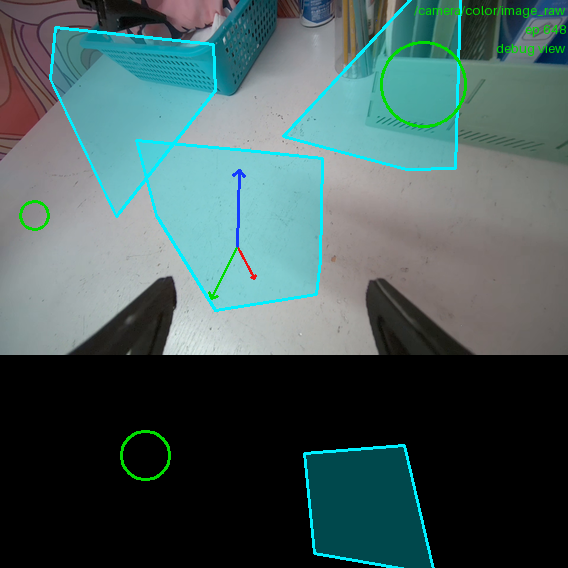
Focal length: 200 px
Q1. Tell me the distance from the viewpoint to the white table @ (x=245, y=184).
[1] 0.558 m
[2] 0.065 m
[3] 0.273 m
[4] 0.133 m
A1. [3]

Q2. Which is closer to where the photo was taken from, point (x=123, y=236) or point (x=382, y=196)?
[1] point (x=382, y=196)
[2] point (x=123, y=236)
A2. [1]

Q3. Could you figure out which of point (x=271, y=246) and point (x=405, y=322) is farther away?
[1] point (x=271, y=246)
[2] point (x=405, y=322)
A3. [1]

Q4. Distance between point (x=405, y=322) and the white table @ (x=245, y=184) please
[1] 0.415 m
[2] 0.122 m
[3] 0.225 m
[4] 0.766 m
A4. [3]

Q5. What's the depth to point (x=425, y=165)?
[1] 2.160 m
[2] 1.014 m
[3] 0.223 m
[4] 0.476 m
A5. [3]

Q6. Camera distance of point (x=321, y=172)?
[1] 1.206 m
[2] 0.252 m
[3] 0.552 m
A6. [2]

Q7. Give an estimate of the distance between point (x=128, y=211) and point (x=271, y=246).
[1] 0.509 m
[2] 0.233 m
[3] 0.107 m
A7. [2]

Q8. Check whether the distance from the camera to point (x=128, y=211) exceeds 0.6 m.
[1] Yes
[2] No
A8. [2]

